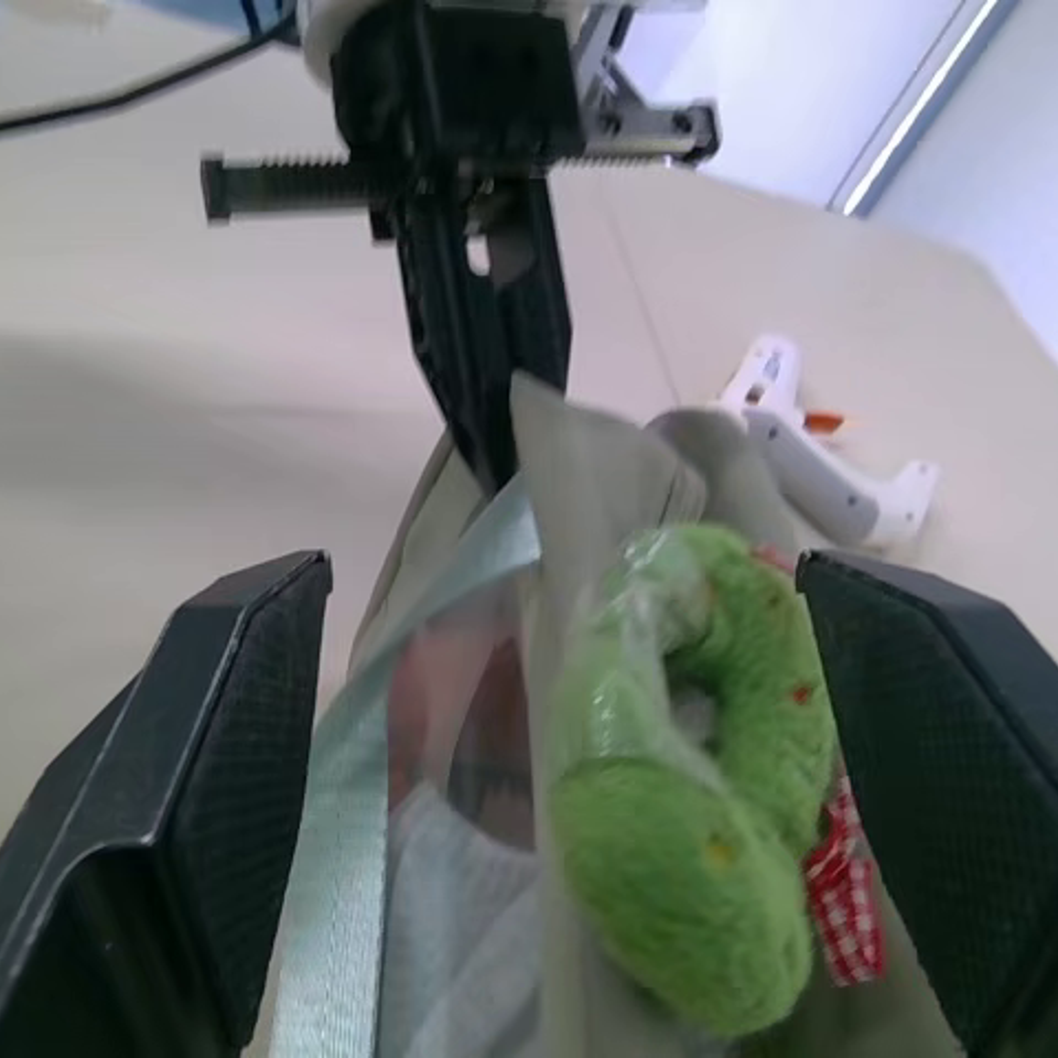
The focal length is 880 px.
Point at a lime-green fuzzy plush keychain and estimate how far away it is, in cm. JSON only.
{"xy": [686, 838], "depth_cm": 9.7}
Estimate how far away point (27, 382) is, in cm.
33.5
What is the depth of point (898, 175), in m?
1.133
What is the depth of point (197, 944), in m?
0.061
